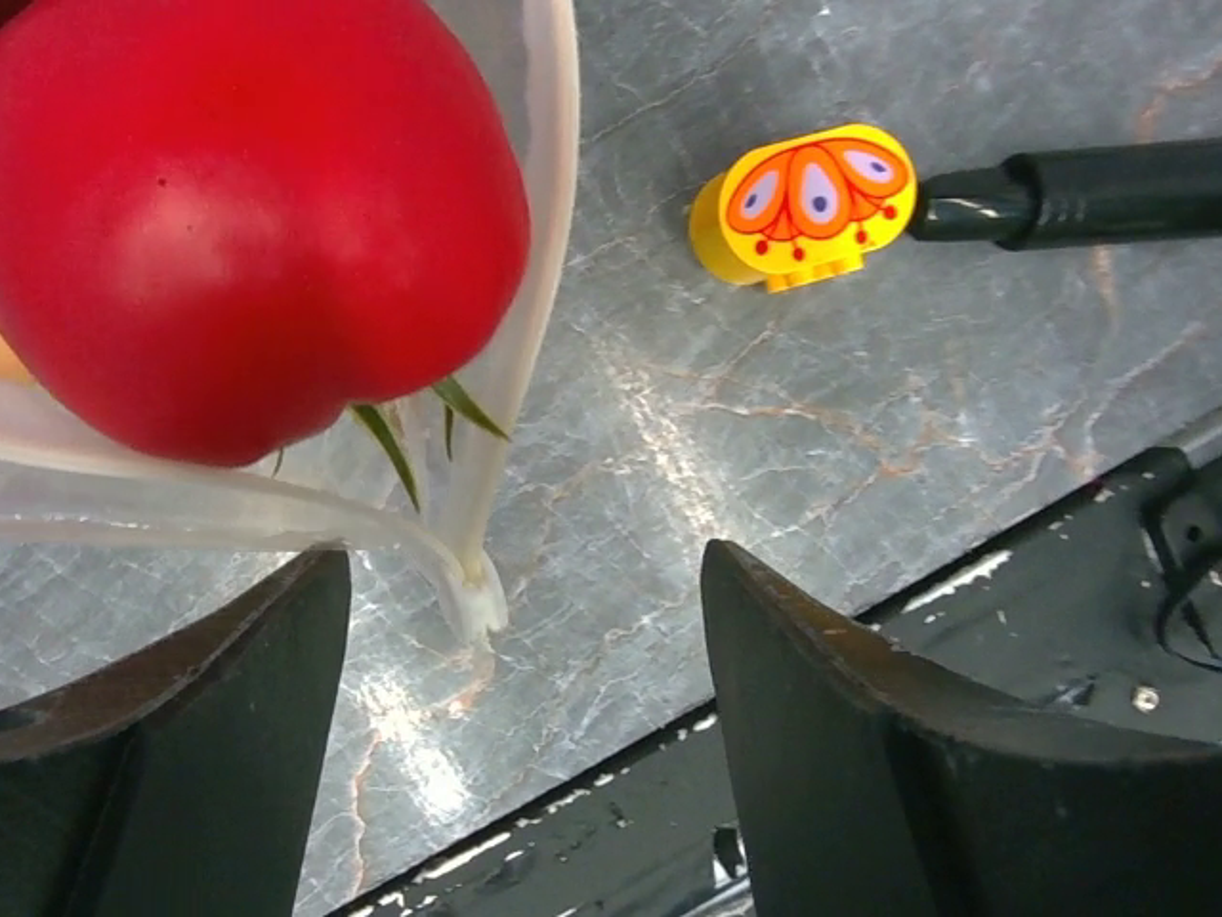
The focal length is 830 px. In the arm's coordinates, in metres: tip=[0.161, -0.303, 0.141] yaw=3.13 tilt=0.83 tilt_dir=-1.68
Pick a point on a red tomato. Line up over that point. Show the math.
Red tomato: at (233, 182)
Spot straight below the gripper: (489, 496)
Gap right in the picture ≈ -0.039 m
Gap up in the picture ≈ 0.056 m
Picture right, in the arm's axes = (cos(yaw), sin(yaw)) = (cos(3.13), sin(3.13)) = (-1.000, 0.012)
Picture up, in the arm's axes = (-sin(yaw), cos(yaw)) = (-0.012, -1.000)
Move = gap right × picture right + gap up × picture up = -0.039 × (-1.000, 0.012) + 0.056 × (-0.012, -1.000) = (0.038, -0.056) m
Goal = tip + move = (0.161, -0.303) + (0.038, -0.056) = (0.199, -0.359) m
Length of the move = √(0.038² + (-0.056)²) = 0.068 m
Lined up already (within 0.02 m)? 0.068 ≥ 0.02, so no
